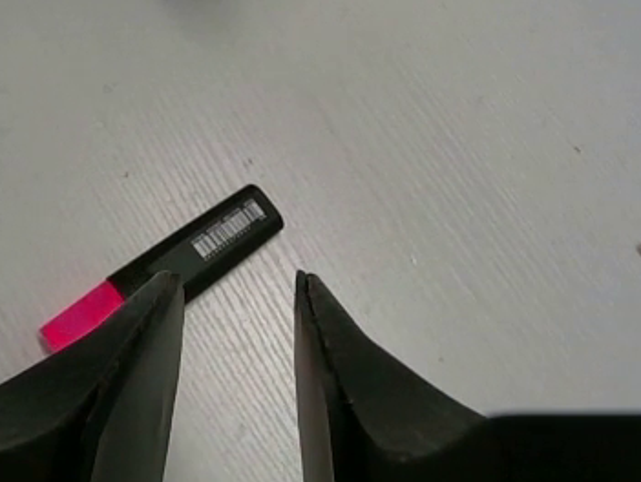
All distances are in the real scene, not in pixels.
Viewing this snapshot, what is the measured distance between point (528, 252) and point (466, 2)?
0.130 meters

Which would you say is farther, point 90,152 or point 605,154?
point 605,154

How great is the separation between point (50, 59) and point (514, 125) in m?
0.217

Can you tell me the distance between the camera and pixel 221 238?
28.8 centimetres

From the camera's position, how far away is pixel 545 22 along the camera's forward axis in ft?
1.203

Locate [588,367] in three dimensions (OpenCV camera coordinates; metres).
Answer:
(0.117, 0.055, 0.323)

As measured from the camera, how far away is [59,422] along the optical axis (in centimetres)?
7.3

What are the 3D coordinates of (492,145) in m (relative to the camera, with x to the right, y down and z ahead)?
(0.080, -0.045, 0.342)

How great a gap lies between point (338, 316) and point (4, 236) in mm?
211

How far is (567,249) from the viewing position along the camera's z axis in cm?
33.6

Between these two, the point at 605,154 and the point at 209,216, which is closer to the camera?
the point at 209,216

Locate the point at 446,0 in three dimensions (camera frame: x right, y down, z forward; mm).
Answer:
(63, -120, 358)

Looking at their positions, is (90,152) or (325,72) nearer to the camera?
(90,152)

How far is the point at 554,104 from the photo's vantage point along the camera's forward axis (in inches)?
13.97

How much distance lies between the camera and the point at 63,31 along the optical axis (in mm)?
310

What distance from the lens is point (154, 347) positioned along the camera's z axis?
11.5 cm

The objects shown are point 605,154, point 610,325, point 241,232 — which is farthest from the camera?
point 605,154

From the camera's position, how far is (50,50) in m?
0.307

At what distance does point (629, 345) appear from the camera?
0.330 m

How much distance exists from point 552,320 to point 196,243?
16.1 cm

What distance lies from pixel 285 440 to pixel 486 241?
12.5 cm

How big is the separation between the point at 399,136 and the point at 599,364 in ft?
0.440

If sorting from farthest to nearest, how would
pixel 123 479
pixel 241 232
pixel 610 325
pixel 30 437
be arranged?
pixel 610 325, pixel 241 232, pixel 123 479, pixel 30 437
